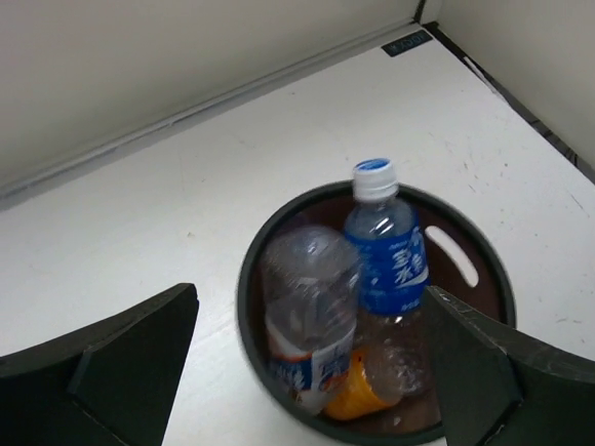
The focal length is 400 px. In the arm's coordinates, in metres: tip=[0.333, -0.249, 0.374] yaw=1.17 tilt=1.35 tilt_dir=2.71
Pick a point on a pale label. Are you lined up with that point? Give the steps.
Pale label: at (332, 363)
Where the gripper would land if lowered straight down: (282, 378)
Offset right in the picture: about 0.040 m
Offset up in the picture: about 0.010 m
Picture right, in the arm's axes = (cos(yaw), sin(yaw)) = (cos(1.17), sin(1.17)) = (0.390, 0.921)
Picture up, in the arm's axes = (-sin(yaw), cos(yaw)) = (-0.921, 0.390)
Move = offset right * picture right + offset up * picture up = 0.040 * (0.390, 0.921) + 0.010 * (-0.921, 0.390) = (0.006, 0.041) m
Goal = tip + move = (0.333, -0.249) + (0.006, 0.041) = (0.339, -0.208) m
Length of the move = sqrt(0.006^2 + 0.041^2) = 0.041 m
Lined up (within 0.02 m)? 0.041 >= 0.02, so no
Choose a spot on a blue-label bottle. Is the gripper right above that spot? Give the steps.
Blue-label bottle: at (392, 259)
Where the gripper would land if lowered straight down: (282, 378)
Offset right in the picture: about 0.074 m
Offset up in the picture: about 0.074 m
Picture right, in the arm's axes = (cos(yaw), sin(yaw)) = (cos(1.17), sin(1.17)) = (0.390, 0.921)
Picture up, in the arm's axes = (-sin(yaw), cos(yaw)) = (-0.921, 0.390)
Move = offset right * picture right + offset up * picture up = 0.074 * (0.390, 0.921) + 0.074 * (-0.921, 0.390) = (-0.039, 0.097) m
Goal = tip + move = (0.333, -0.249) + (-0.039, 0.097) = (0.294, -0.152) m
Length of the move = sqrt((-0.039)^2 + 0.097^2) = 0.105 m
Lined up (within 0.02 m)? 0.105 >= 0.02, so no
